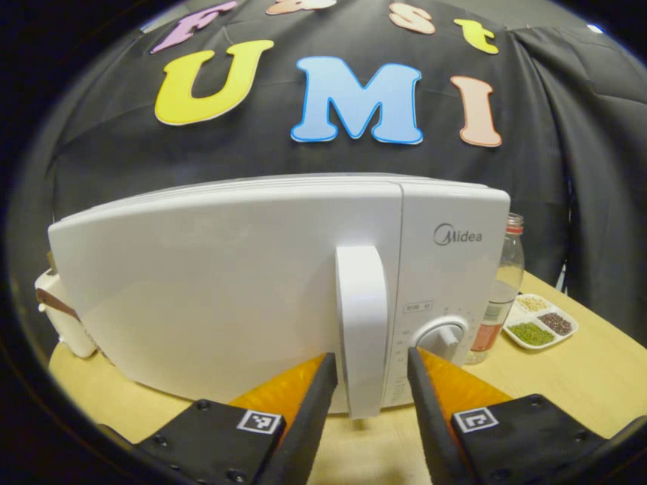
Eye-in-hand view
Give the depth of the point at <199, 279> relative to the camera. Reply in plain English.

The point at <199, 279> sits about 5.1 in away.

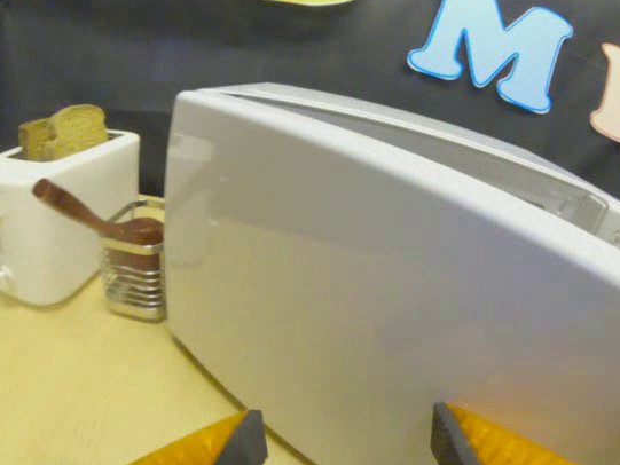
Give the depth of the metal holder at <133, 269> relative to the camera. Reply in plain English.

The metal holder at <133, 269> sits about 13.6 in away.

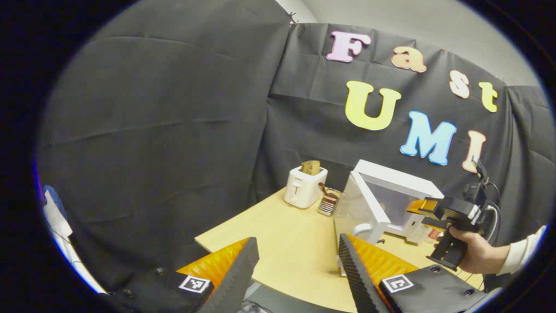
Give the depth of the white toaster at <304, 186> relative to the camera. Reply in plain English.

The white toaster at <304, 186> sits about 29.1 in away.

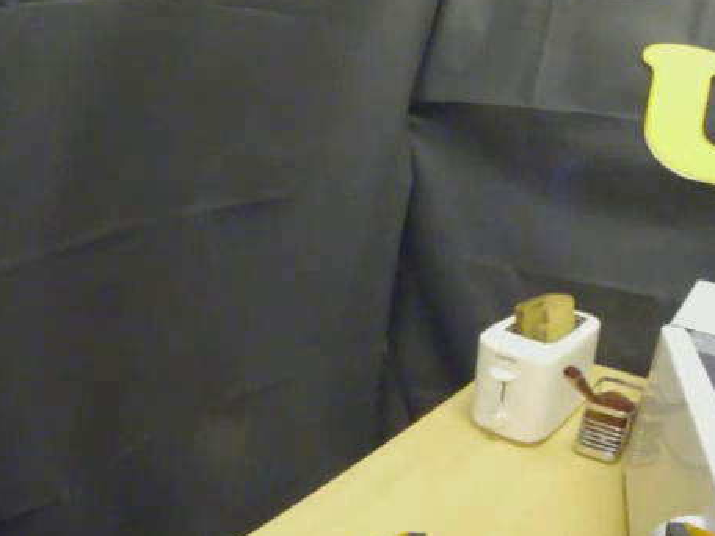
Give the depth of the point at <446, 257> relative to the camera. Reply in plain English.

The point at <446, 257> sits about 45.3 in away.

